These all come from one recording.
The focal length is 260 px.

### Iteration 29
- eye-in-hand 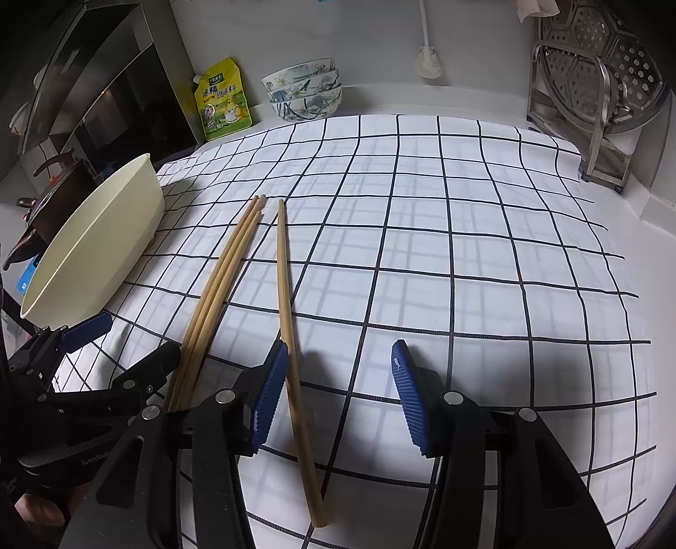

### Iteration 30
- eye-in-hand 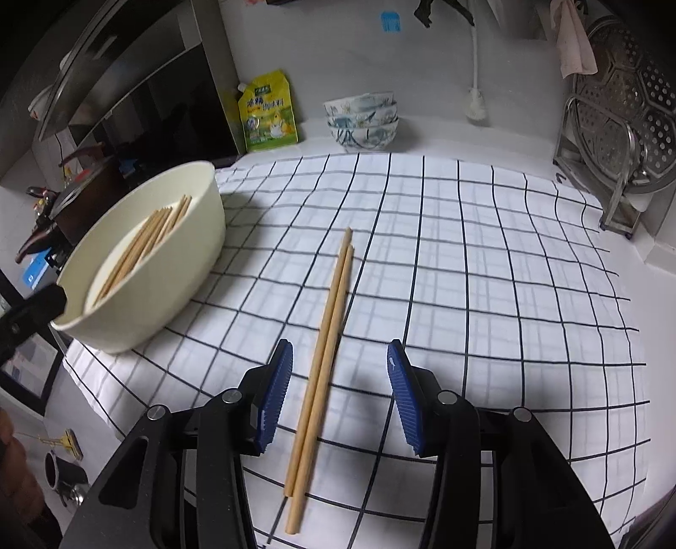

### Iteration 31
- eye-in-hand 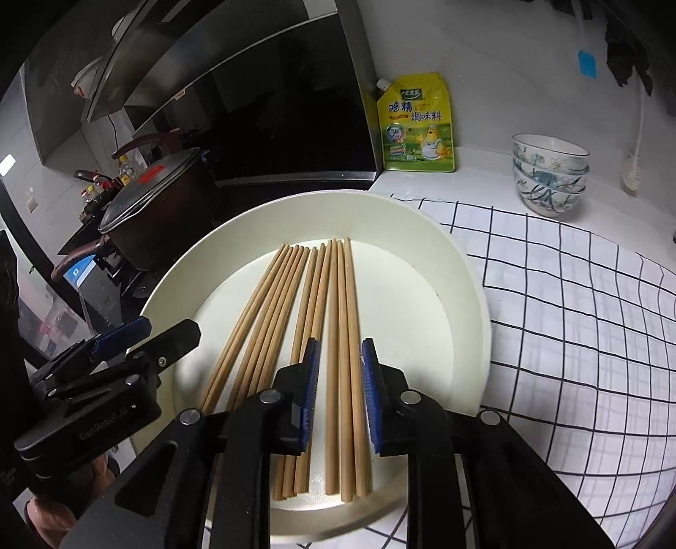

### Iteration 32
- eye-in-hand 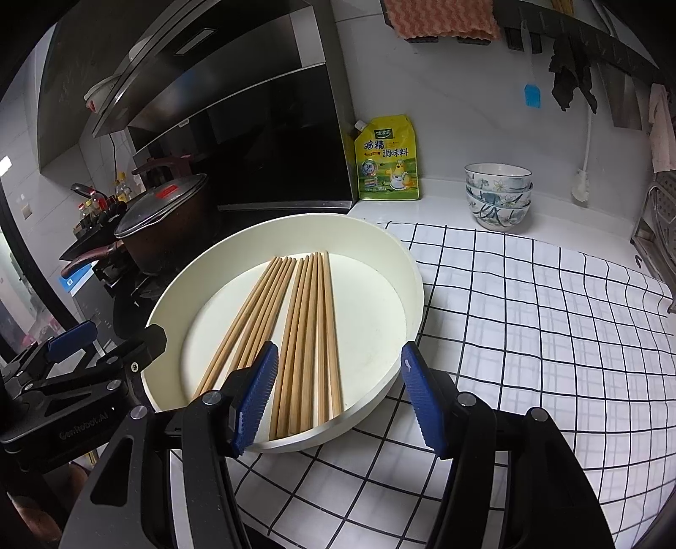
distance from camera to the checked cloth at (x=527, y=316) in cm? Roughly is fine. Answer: The checked cloth at (x=527, y=316) sits about 25 cm away.
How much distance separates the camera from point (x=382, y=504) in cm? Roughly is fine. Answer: The camera is 15 cm from point (x=382, y=504).
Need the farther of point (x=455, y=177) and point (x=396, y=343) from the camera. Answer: I think point (x=455, y=177).
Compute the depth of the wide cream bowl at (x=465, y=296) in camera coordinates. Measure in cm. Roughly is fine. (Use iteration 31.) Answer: Around 16 cm.
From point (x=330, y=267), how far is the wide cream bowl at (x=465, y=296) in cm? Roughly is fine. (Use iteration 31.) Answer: 14 cm or so.
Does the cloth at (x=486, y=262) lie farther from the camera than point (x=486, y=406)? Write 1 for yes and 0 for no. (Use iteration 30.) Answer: 1
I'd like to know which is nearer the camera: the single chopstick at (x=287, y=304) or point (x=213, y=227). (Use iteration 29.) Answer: the single chopstick at (x=287, y=304)
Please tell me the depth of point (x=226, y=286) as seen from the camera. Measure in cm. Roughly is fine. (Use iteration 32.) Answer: Point (x=226, y=286) sits about 35 cm away.
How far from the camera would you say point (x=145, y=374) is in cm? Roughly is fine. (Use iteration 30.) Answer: Around 19 cm.
